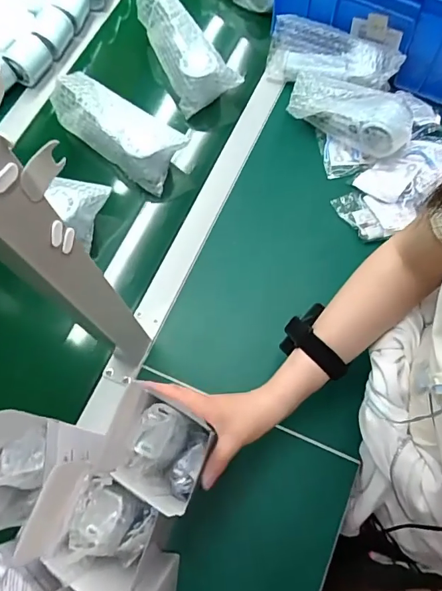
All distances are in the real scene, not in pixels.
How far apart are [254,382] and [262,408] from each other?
0.471ft

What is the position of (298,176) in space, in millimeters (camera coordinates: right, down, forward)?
(118, -179, 665)

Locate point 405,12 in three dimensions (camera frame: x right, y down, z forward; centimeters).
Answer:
(25.5, -38.9, 60.0)

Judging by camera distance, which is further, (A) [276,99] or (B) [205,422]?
(A) [276,99]

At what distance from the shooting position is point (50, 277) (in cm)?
30.8

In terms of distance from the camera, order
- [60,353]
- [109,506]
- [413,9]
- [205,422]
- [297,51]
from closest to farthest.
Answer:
1. [109,506]
2. [205,422]
3. [413,9]
4. [297,51]
5. [60,353]

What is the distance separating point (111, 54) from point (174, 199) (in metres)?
0.367

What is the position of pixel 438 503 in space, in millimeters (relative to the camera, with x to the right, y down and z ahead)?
(194, 186, 388)

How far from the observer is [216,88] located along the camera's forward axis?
69.0 cm

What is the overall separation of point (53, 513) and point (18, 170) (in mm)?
242

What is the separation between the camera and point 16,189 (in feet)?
0.797

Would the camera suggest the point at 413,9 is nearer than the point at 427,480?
No

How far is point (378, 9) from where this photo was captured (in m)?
0.620

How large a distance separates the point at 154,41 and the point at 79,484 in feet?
2.245

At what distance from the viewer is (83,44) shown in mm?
810

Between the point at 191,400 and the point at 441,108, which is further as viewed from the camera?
the point at 441,108

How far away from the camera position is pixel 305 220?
0.643 metres

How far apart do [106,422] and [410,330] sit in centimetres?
37.8

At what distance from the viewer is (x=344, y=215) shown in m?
0.640

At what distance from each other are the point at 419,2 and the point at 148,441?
0.634 meters

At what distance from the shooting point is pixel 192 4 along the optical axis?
2.704ft

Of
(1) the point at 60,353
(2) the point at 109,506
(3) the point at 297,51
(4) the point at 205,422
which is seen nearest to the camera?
(2) the point at 109,506

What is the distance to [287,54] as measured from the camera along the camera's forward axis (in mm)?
691
